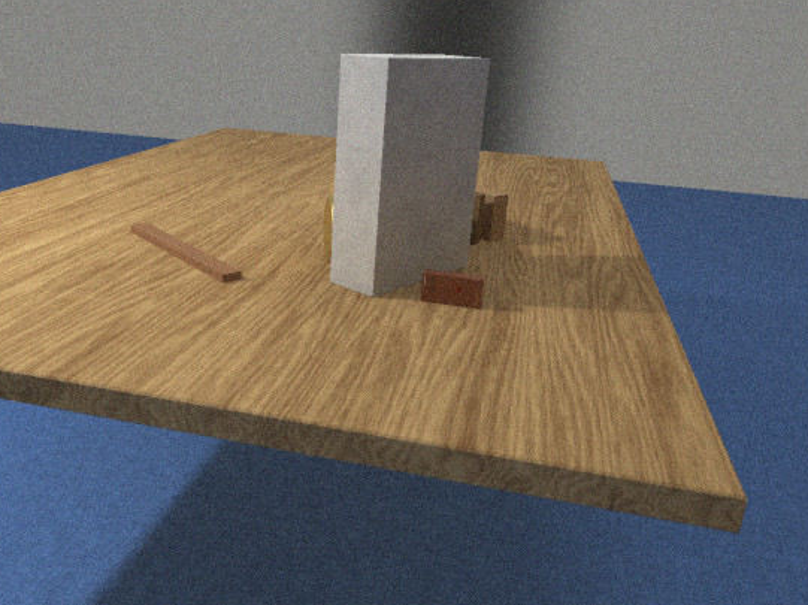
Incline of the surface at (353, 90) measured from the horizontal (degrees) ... 90
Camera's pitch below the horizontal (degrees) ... 20
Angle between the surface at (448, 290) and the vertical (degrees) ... 0
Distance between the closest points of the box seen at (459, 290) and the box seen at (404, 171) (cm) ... 3.5
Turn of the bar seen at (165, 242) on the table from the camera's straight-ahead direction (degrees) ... 44
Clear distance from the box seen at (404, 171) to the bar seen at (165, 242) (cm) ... 10.2
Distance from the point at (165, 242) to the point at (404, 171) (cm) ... 33.2
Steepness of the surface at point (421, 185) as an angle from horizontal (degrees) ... 90
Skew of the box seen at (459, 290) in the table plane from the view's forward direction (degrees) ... 81
